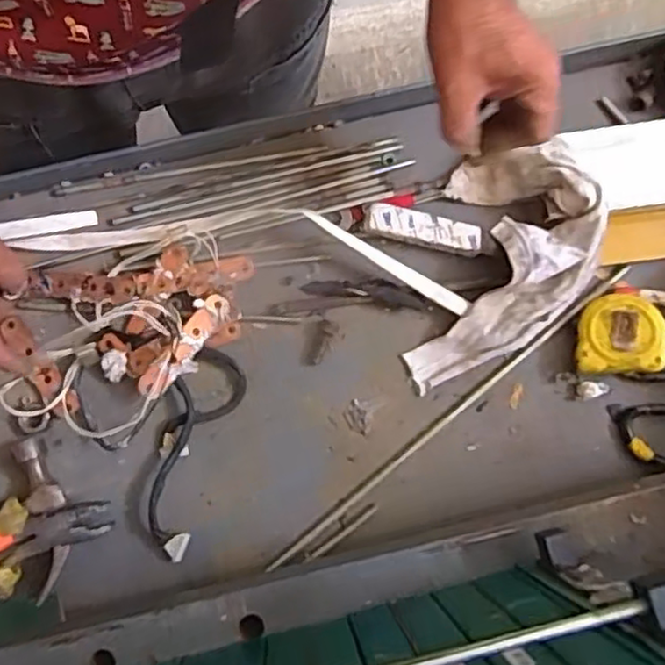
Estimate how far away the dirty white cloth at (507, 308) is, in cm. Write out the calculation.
Opposite edges: (561, 140), (419, 393)
True size ≈ 25.3 cm
Size in pixels = √((561 - 419)² + (393 - 140)²) = 290 px
Focal length ≈ 670 px
Distance from the camera = focal length × true size / size in pixels = 670 × 25.3 / 290 = 58.5 cm
